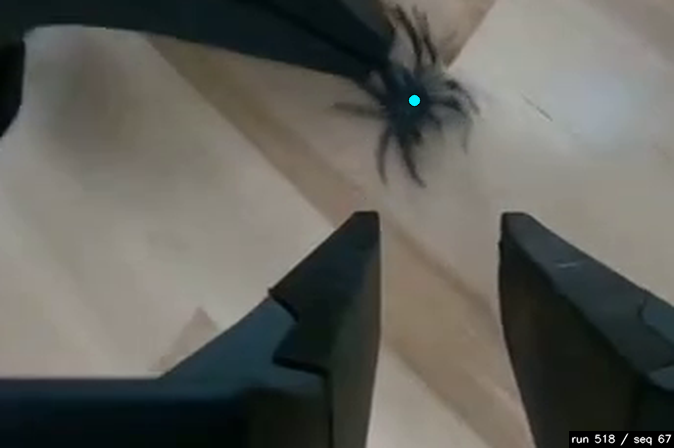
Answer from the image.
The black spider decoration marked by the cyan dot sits 34 mm from the gripper's fingertips.
